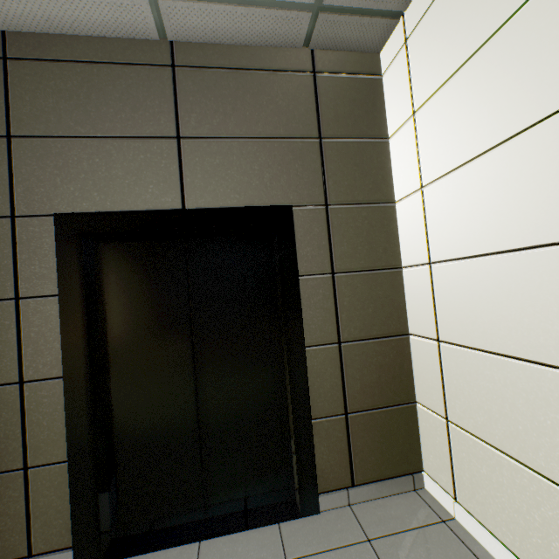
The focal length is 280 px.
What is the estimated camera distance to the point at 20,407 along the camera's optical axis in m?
1.66

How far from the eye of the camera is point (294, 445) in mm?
1883

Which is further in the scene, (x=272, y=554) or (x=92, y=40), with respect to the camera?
(x=92, y=40)

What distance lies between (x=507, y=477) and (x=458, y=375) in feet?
1.64

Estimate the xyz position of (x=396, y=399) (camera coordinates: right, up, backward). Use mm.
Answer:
(856, -882, -2053)

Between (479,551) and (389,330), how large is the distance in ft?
4.17

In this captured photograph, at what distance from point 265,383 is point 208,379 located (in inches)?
16.1

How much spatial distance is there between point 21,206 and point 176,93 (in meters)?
1.22

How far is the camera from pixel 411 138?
1.90 m

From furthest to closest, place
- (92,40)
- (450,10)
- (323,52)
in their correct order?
(323,52) > (92,40) > (450,10)

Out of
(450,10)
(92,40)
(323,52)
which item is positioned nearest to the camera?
(450,10)

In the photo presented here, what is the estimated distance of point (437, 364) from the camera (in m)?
1.83

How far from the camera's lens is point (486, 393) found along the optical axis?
58.1 inches

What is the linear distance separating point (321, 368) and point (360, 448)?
2.10ft

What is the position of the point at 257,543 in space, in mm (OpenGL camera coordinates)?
(-135, -1607, -1700)

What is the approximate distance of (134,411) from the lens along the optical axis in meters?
1.86

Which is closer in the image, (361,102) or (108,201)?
(108,201)

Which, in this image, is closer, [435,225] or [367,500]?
[435,225]

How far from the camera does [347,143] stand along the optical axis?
210 centimetres

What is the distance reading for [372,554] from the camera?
1.57 metres

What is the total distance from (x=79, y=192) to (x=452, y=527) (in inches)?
122

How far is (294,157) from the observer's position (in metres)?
2.02

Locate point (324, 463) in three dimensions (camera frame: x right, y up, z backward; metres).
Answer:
(0.31, -1.28, -1.94)
